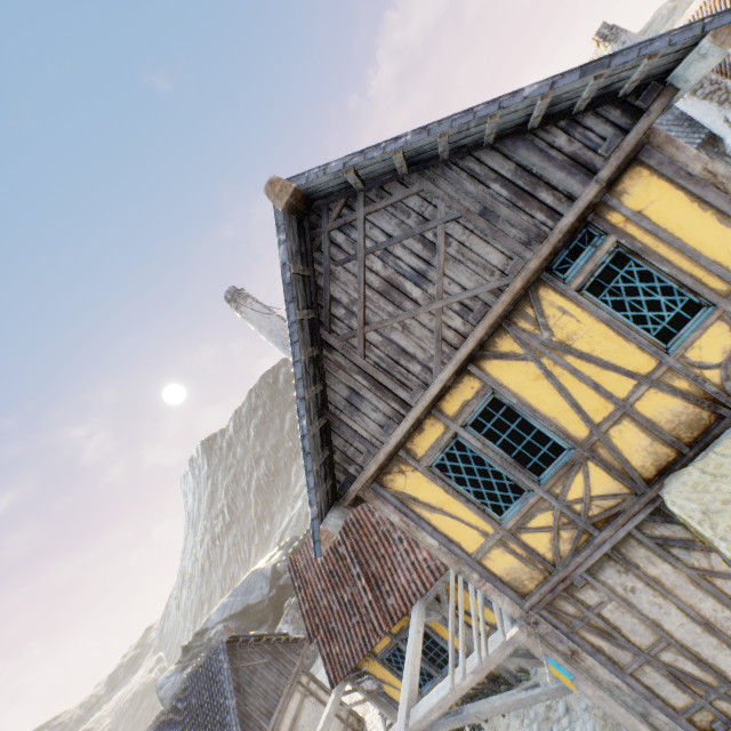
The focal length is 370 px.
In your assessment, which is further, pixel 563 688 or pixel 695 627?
pixel 563 688

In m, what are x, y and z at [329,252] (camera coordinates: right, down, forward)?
(-0.48, -1.49, 4.85)

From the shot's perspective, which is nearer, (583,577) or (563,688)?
(583,577)

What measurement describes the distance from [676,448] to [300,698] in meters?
14.6

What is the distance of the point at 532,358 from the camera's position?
15.4 ft

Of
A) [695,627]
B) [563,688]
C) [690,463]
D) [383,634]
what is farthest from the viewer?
[383,634]

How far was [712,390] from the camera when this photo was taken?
4.29 m

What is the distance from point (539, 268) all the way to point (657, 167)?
1573mm

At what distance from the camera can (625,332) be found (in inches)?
173

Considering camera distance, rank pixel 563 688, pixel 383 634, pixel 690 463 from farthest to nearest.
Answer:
pixel 383 634, pixel 563 688, pixel 690 463

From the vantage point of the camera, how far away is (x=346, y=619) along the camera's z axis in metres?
9.95

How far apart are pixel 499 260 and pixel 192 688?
16.7 metres

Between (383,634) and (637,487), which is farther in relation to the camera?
(383,634)

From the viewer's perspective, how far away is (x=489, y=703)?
18.9 ft

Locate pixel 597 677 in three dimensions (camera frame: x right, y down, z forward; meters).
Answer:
(3.29, 4.43, 5.18)

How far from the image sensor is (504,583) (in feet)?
17.2

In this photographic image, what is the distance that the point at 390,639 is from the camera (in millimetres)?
9422

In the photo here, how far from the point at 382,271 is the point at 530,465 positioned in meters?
3.27

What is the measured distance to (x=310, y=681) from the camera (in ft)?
43.4

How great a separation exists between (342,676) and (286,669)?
17.2ft

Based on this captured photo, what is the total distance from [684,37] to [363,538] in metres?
11.0

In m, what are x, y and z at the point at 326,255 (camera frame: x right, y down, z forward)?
(-0.52, -1.46, 4.84)

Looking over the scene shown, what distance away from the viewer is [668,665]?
4938 millimetres
